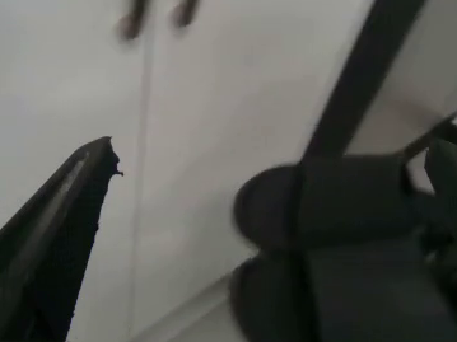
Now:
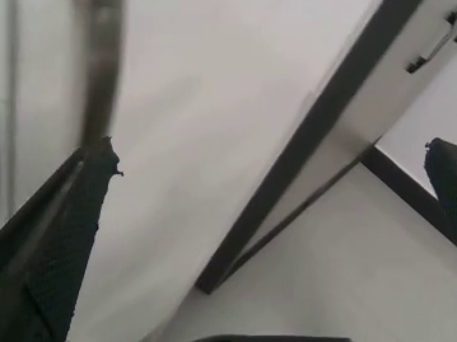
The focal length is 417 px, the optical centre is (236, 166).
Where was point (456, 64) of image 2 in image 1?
out of view
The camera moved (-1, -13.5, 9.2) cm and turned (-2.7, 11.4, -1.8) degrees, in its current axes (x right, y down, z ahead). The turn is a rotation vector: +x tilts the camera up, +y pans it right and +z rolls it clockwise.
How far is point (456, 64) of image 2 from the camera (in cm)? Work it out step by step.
Match in image 1: out of view, so can't triangulate
Estimated depth ~ 111.7 cm
